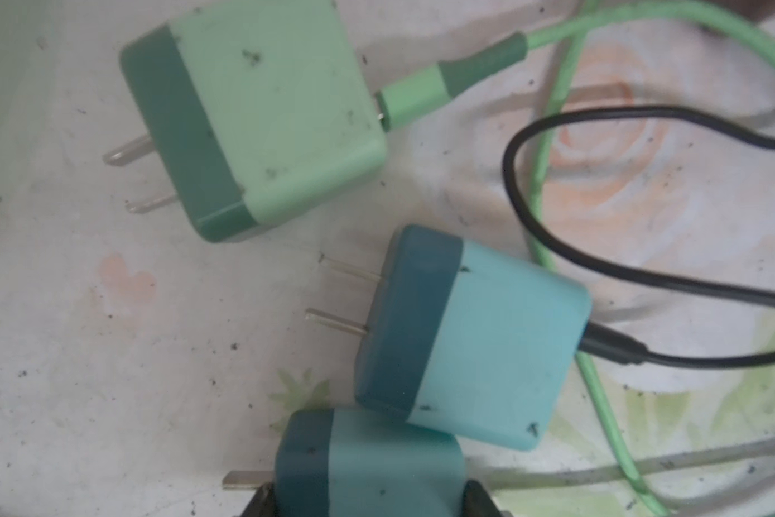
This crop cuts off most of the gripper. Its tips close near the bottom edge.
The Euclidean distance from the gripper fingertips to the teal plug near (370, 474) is 18 millimetres.
